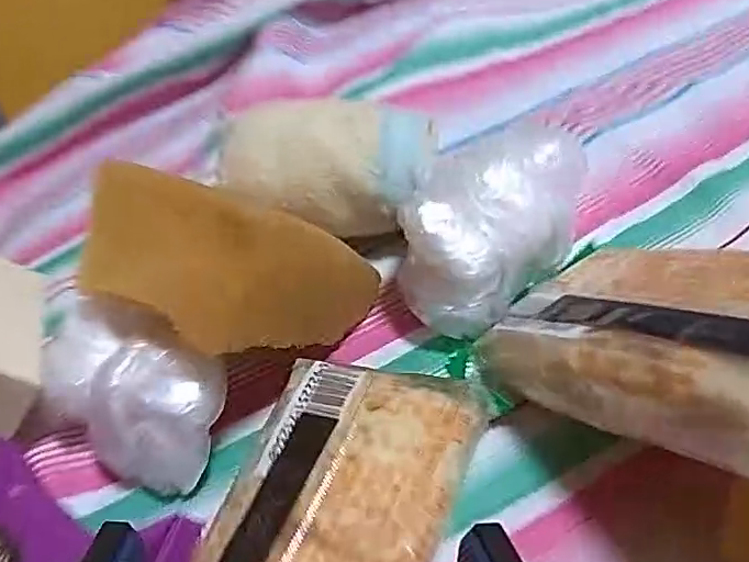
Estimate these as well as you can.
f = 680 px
Which way, left or right in the camera's view, would the purple foil snack sachet @ x=17, y=547 move if kicked on the side turned toward the wedge-shaped tan sponge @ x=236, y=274?
Answer: left
Is it wrong to say the purple foil snack sachet @ x=17, y=547 isn't to the right of the wedge-shaped tan sponge?
Answer: no
